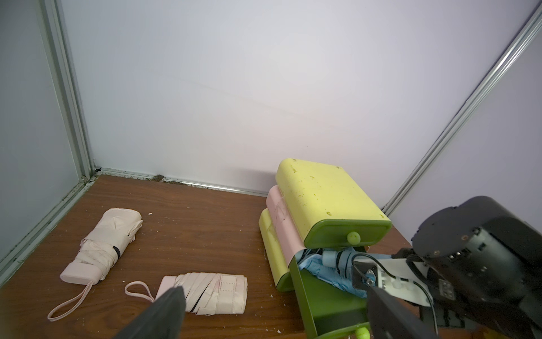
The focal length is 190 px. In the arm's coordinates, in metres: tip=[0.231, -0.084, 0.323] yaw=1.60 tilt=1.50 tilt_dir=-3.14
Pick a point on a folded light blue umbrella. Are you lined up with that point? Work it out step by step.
Folded light blue umbrella: at (331, 264)
Spot straight below the gripper: below the image
Error right in the image: about 0.176 m
Error up in the image: about 0.178 m
Image right, in the arm's axes = (cos(yaw), sin(yaw)) = (cos(1.60), sin(1.60)) = (-0.029, 1.000)
Image up, in the arm's axes = (-sin(yaw), cos(yaw)) = (-1.000, -0.029)
Move = error right * image right + error up * image up = 0.176 * (-0.029, 1.000) + 0.178 * (-1.000, -0.029) = (-0.183, 0.171) m
Target = tip + move = (0.231, -0.084) + (-0.183, 0.171) = (0.048, 0.087) m
Distance to move = sqrt((-0.183)^2 + 0.171^2) = 0.250 m
Lined up (within 0.02 m)? 0.250 >= 0.02, so no
